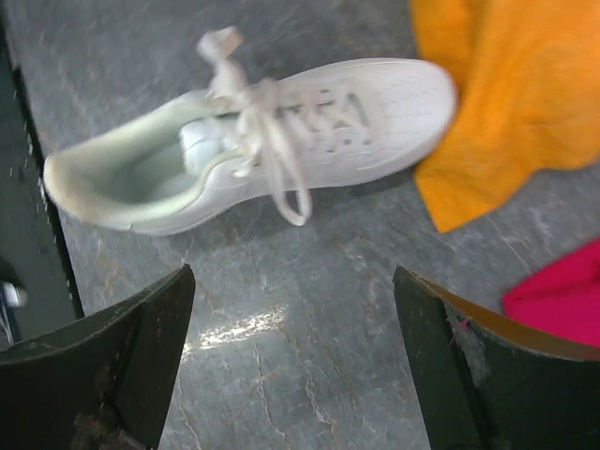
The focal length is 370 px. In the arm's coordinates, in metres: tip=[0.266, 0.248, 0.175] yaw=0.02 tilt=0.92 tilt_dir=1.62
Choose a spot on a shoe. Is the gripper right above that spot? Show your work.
Shoe: pixel (349, 122)
Spot straight below the gripper: (304, 261)
Offset right in the picture ≈ 0.032 m
Offset up in the picture ≈ 0.092 m
Picture right, in the arm's axes = (cos(yaw), sin(yaw)) = (cos(0.02), sin(0.02)) = (1.000, 0.020)
Picture up, in the arm's axes = (-sin(yaw), cos(yaw)) = (-0.020, 1.000)
Move = offset right * picture right + offset up * picture up = 0.032 * (1.000, 0.020) + 0.092 * (-0.020, 1.000) = (0.030, 0.093) m
New position = tip + move = (0.266, 0.248) + (0.030, 0.093) = (0.296, 0.341) m
Distance to move = sqrt(0.030^2 + 0.093^2) = 0.098 m
Lined up (within 0.02 m)? 0.098 >= 0.02, so no
